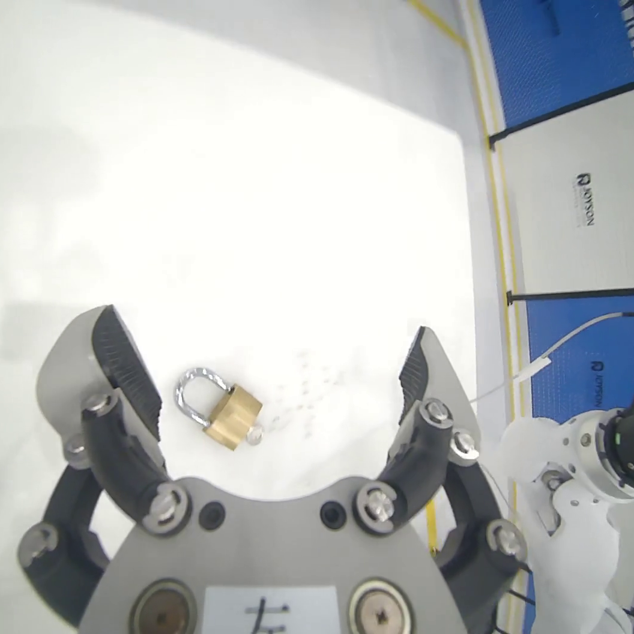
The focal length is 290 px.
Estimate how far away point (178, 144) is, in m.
0.217
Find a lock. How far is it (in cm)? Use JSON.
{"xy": [229, 423], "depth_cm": 23.0}
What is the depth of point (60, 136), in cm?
17.3
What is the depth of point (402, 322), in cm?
40.5
